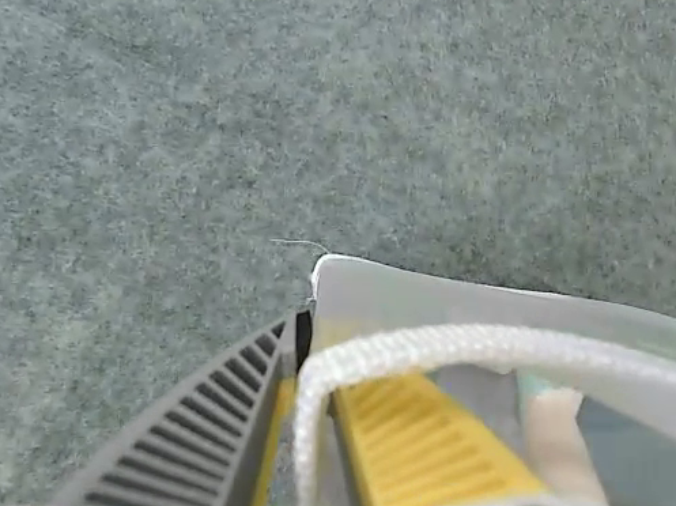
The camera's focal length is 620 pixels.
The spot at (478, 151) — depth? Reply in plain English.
From where the picture was taken, the spot at (478, 151) is about 274 millimetres away.
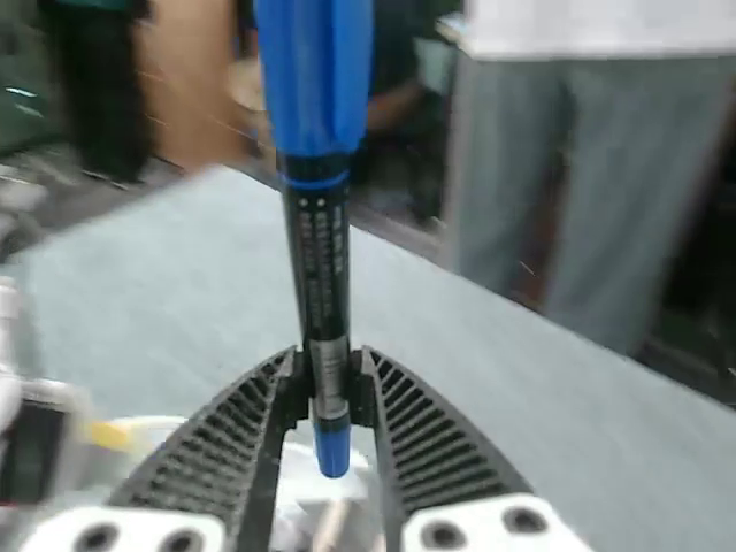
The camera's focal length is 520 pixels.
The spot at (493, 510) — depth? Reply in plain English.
From where the picture was taken, the spot at (493, 510) is about 77 millimetres away.
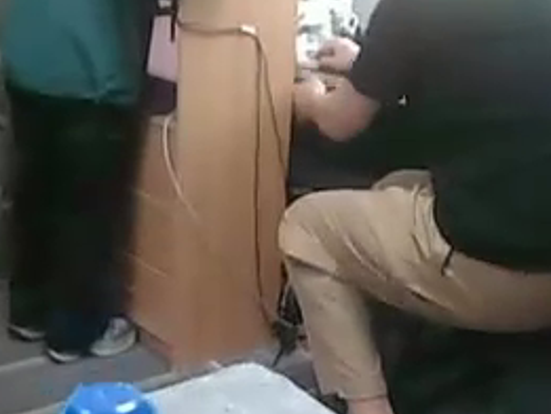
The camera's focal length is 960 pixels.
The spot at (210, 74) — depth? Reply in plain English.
From where the picture was taken, the spot at (210, 74) is about 1843 millimetres away.
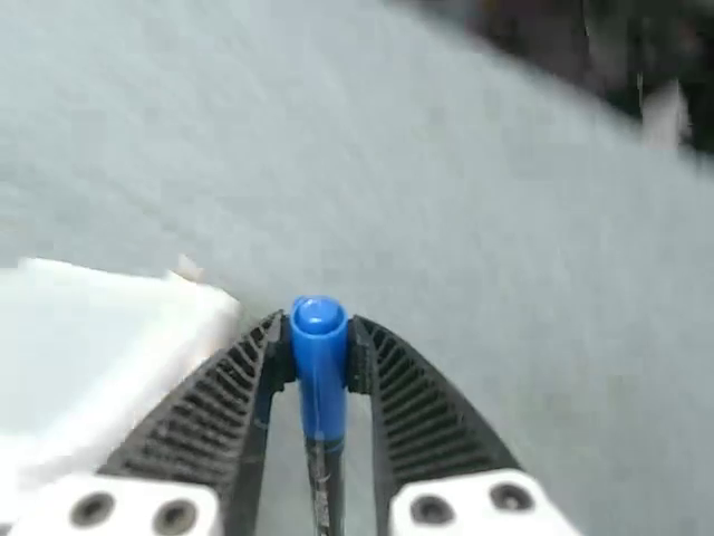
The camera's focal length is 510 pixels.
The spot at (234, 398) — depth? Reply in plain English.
From where the picture was taken, the spot at (234, 398) is about 99 millimetres away.
